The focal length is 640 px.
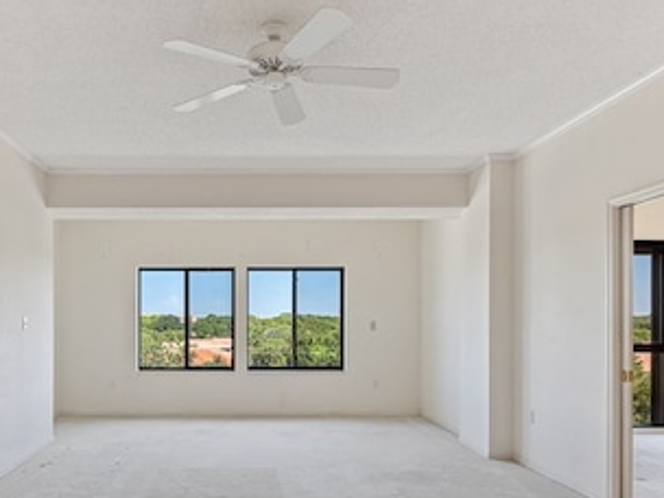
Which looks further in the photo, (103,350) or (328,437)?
(103,350)

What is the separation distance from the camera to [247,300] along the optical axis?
8679mm

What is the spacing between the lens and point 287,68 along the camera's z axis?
131 inches

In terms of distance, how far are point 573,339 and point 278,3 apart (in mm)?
3416

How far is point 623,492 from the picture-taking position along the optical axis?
4.50m

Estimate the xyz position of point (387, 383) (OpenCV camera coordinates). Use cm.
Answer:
(71, 183, 872)

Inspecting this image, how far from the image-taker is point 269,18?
316 centimetres

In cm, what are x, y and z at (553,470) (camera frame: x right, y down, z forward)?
(174, 179, 531)

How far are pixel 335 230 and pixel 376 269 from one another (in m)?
0.77

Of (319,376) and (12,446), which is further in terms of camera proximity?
(319,376)

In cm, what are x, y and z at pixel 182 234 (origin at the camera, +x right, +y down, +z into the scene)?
(-206, -18, 860)

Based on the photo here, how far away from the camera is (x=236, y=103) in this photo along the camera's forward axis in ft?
14.5

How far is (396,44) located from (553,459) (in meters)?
3.56

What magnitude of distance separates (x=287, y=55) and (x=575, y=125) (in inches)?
113

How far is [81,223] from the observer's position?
844 centimetres

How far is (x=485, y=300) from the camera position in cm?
629

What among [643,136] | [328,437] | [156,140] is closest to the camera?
[643,136]

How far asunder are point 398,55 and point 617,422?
283 centimetres

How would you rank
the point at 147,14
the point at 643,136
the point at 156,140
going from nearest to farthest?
the point at 147,14 < the point at 643,136 < the point at 156,140

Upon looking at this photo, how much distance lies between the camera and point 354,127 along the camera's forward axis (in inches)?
201

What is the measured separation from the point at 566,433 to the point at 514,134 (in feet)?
7.79

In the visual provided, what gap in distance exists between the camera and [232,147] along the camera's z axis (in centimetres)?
549

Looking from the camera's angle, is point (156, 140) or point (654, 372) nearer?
point (156, 140)
